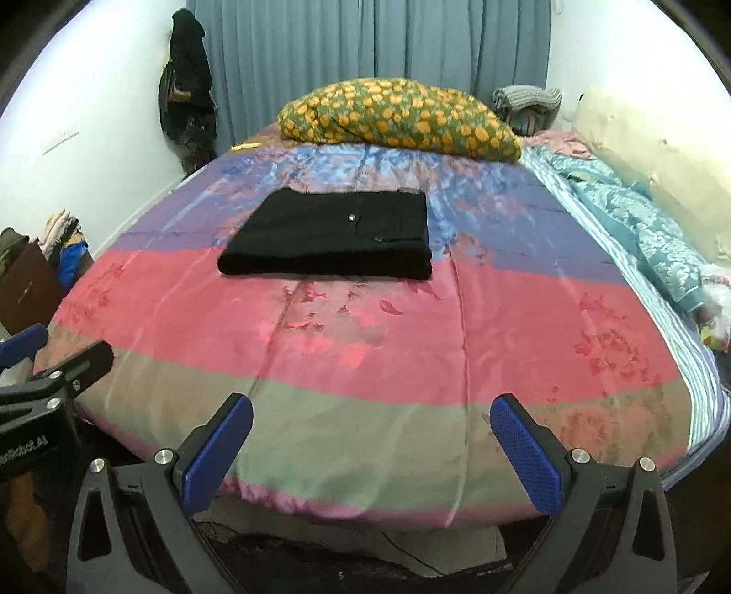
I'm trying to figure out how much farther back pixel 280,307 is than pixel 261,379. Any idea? 7.0 cm.
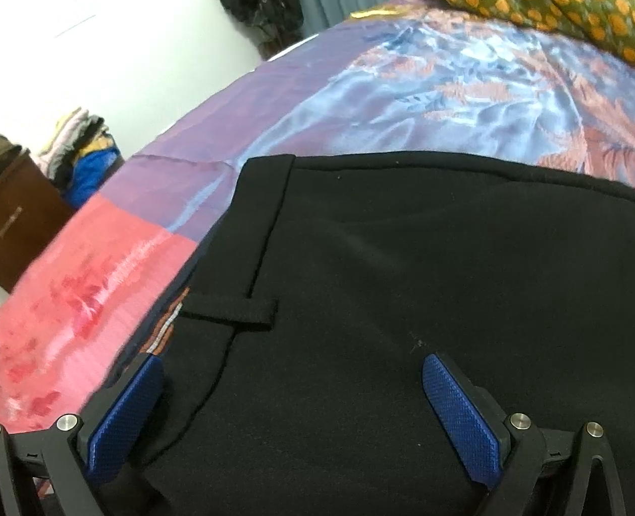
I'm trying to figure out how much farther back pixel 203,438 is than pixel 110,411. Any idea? 2.5 cm.
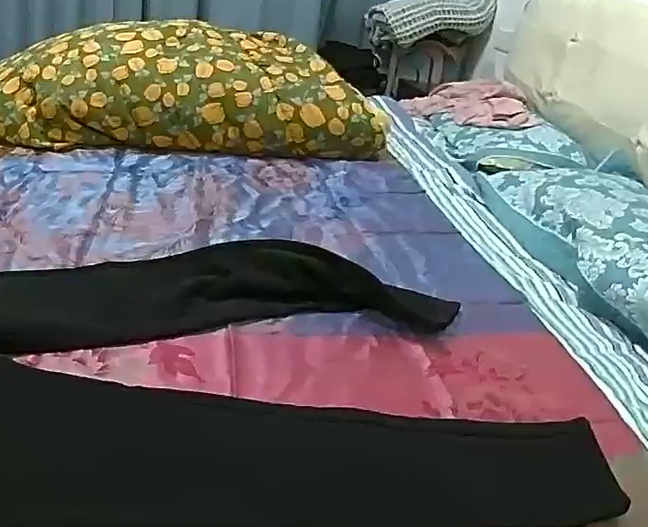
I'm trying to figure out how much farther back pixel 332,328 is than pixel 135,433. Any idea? 22.8 cm.
